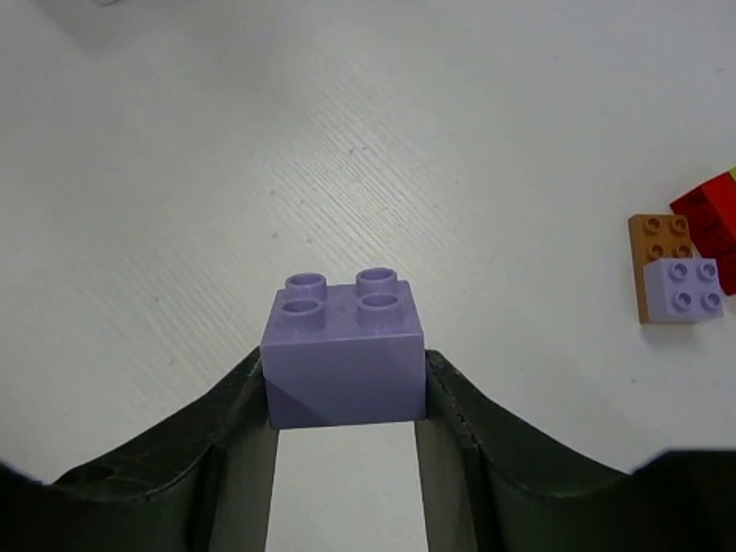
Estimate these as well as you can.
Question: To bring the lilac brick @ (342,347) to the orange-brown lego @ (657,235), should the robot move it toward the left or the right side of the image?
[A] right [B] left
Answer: [A]

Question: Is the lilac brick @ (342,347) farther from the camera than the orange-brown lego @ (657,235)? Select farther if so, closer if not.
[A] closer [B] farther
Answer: [A]

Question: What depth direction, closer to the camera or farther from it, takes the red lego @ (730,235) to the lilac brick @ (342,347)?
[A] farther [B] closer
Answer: [B]

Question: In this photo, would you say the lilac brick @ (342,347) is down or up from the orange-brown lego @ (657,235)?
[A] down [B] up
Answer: [A]

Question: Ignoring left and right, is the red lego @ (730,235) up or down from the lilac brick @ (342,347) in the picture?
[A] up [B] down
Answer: [A]

